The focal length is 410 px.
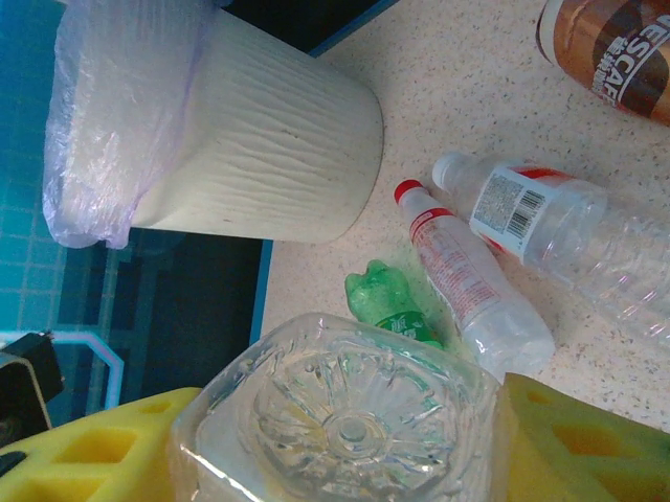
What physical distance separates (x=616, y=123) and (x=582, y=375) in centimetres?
16.6

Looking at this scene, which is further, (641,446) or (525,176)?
(525,176)

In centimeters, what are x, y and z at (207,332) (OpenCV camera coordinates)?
(-22.4, 13.4, 71.3)

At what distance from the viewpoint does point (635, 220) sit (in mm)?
205

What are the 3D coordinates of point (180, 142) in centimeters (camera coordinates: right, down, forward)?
(-12.7, -9.1, 33.1)

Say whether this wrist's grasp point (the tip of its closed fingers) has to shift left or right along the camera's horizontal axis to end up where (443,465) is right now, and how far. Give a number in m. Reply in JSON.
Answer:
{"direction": "right", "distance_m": 0.020}

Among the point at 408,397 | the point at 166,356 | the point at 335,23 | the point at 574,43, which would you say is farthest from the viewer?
the point at 166,356

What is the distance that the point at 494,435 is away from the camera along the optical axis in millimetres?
81

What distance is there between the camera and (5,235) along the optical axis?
55.6 cm

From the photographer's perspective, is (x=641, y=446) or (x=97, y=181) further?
(x=97, y=181)

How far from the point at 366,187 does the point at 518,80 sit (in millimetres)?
192

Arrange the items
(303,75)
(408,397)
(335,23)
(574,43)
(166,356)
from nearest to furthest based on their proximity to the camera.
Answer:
(408,397)
(574,43)
(303,75)
(335,23)
(166,356)

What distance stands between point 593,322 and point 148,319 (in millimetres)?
617

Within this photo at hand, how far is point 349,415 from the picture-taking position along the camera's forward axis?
8.7 centimetres

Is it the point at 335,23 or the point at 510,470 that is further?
the point at 335,23

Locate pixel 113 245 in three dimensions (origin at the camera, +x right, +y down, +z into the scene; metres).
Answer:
(-0.203, -0.009, 0.371)

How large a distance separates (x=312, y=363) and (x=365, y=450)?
0.021 metres

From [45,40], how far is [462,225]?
629 mm

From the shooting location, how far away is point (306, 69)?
1.417 ft

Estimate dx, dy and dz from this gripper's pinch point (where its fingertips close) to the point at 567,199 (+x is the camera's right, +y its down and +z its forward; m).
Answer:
(0.128, -0.066, 0.134)

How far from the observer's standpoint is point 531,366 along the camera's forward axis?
0.261 m

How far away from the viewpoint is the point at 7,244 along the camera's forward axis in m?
0.557

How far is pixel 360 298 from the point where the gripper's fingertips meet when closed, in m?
0.285

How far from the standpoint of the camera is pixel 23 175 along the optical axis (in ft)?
1.847

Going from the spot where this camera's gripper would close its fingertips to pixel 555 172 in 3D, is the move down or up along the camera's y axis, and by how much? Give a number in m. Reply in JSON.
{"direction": "up", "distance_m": 0.085}

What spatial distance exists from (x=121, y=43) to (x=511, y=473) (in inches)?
14.19

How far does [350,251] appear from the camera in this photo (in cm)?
50.1
